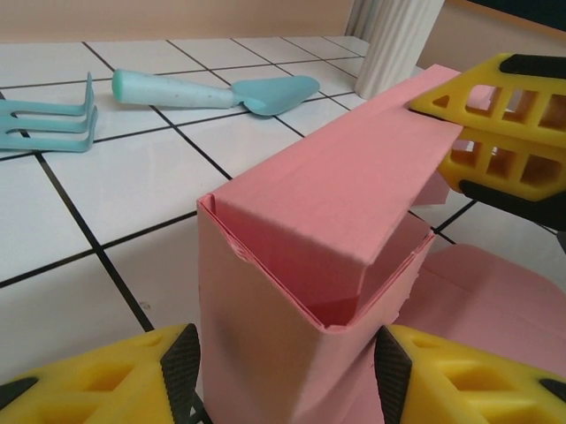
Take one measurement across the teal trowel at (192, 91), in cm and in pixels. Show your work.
Physical size ~ 18.2 cm
Edge pixels: (112, 89), (309, 96)
Size in the image = sqrt((309 - 112)**2 + (96 - 89)**2) = 197 px
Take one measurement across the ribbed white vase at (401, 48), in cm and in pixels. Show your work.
Physical size ~ 5.7 cm
Edge pixels: (371, 40), (419, 54)
Size in the image = sqrt((419 - 371)**2 + (54 - 40)**2) = 50 px
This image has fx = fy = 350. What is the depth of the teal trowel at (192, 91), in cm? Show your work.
Depth = focal length * physical size / size in the image = 350 * 18.2 / 197 = 32.3 cm
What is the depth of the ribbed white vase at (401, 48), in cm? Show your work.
Depth = focal length * physical size / size in the image = 350 * 5.7 / 50 = 39.9 cm
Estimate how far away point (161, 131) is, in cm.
28.1
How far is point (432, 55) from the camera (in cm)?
61.9
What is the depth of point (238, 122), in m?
0.318
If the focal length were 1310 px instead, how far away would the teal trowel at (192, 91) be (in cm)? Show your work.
Depth = focal length * physical size / size in the image = 1310 * 18.2 / 197 = 121.0 cm
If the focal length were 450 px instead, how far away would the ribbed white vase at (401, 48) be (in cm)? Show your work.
Depth = focal length * physical size / size in the image = 450 * 5.7 / 50 = 51.3 cm
